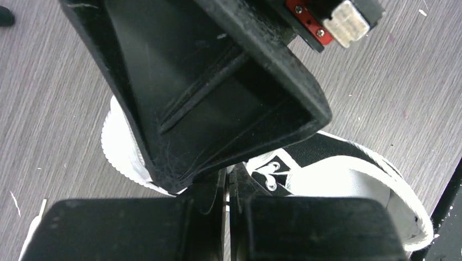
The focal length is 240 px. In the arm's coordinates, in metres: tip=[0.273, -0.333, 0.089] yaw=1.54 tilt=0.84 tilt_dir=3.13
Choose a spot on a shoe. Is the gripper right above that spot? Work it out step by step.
Shoe: at (326, 167)
Going straight down, the gripper lands at: (228, 148)
Error right in the picture ≈ 0.065 m
Error up in the picture ≈ -0.006 m
Picture right, in the arm's axes = (cos(yaw), sin(yaw)) = (cos(1.54), sin(1.54)) = (0.031, 1.000)
Picture up, in the arm's axes = (-sin(yaw), cos(yaw)) = (-1.000, 0.031)
Move = error right * picture right + error up * picture up = 0.065 * (0.031, 1.000) + (-0.006) * (-1.000, 0.031) = (0.008, 0.065) m
Goal = tip + move = (0.273, -0.333) + (0.008, 0.065) = (0.281, -0.268) m
Length of the move = sqrt(0.008^2 + 0.065^2) = 0.065 m
Lined up (within 0.02 m)? 0.065 >= 0.02, so no
